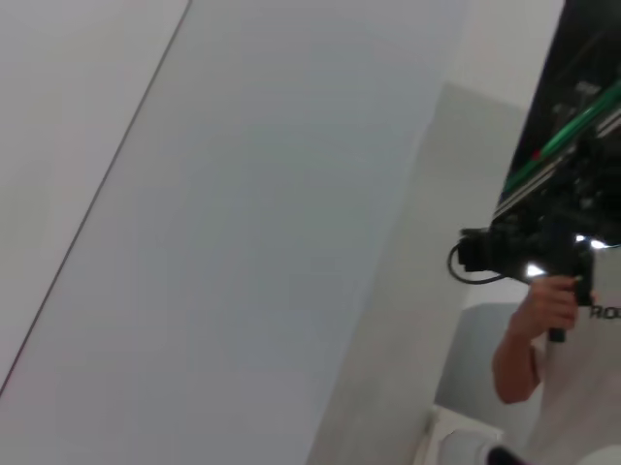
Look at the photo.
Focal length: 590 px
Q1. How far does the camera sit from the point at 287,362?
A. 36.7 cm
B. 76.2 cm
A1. B. 76.2 cm

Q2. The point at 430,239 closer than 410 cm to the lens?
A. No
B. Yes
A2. B. Yes

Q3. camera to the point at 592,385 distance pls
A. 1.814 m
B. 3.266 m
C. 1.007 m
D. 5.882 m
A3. C. 1.007 m

